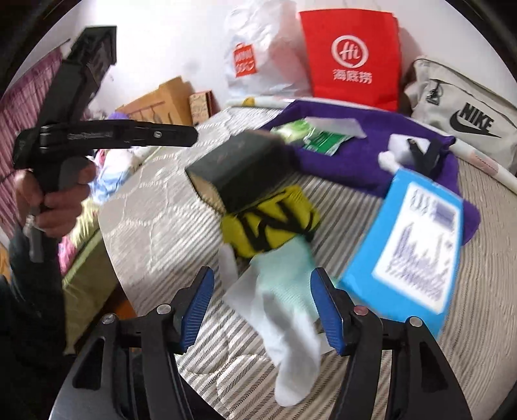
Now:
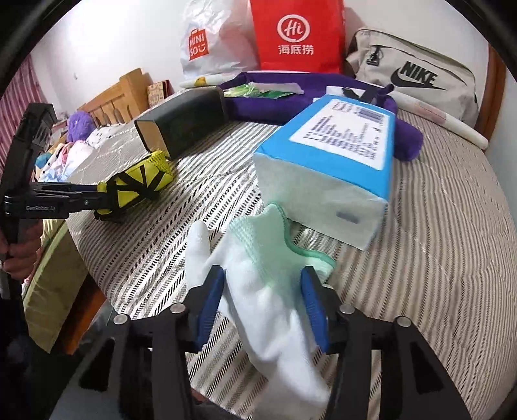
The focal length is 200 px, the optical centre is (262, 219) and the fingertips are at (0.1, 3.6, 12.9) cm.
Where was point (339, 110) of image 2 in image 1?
[416, 211]
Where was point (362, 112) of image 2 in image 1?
[437, 212]
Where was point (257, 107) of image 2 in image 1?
[320, 164]
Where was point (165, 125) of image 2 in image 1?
[224, 186]
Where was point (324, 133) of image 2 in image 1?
[405, 262]
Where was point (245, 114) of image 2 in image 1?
[308, 169]
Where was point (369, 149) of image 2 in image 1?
[439, 284]
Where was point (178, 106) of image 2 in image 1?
[237, 164]
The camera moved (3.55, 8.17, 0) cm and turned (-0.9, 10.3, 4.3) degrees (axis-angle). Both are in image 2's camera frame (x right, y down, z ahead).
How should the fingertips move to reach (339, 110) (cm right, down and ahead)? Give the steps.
In image 1: (416, 211)
Lens distortion: too large to triangulate
Depth: about 15.4 cm
Right of the camera: about 7.0 cm
Down from the camera: about -10.0 cm
Offset = (right, down, depth) - fingertips = (7.0, -10.0, 15.4) - (0.1, 3.6, 12.9) = (6.9, -13.6, 2.5) cm
Between the fingers? no
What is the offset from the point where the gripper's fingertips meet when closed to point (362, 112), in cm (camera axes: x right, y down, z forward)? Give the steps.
In image 1: (437, 212)
Lens distortion: too large to triangulate
Depth: about 15.2 cm
Right of the camera: about 9.5 cm
Down from the camera: about -10.1 cm
Offset = (right, down, depth) - fingertips = (9.5, -10.1, 15.2) - (0.1, 3.6, 12.9) = (9.4, -13.7, 2.3) cm
Between the fingers? no
